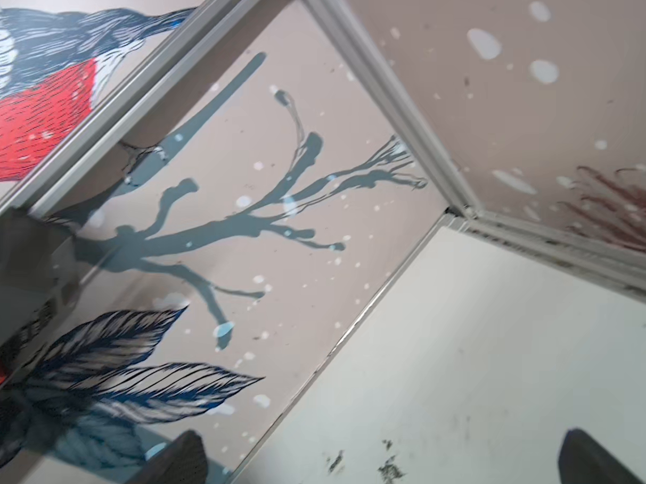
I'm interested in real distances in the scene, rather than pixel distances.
Prompt: What's the length of the vector from point column 454, row 481 to point column 636, row 210? No need to be exact.
Response: 31 cm.

Prompt: What's the camera depth reading for point column 447, row 276? No need to be exact.
Response: 50 cm.

Prompt: How far off is point column 195, row 310 from whoever took this picture? No need to be exact.
Response: 56 cm.

Prompt: For this image, determine the depth of point column 454, row 481. No need to be exact.
Response: 32 cm.

Prompt: how far away is point column 195, row 310 from point column 254, row 174
No need to be exact.
Response: 20 cm.

Prompt: Identify the one closer to the camera: point column 636, row 210 or point column 31, row 0.
Response: Point column 636, row 210.

Prompt: distance camera point column 254, row 174
No need to be exact.
Response: 53 cm.

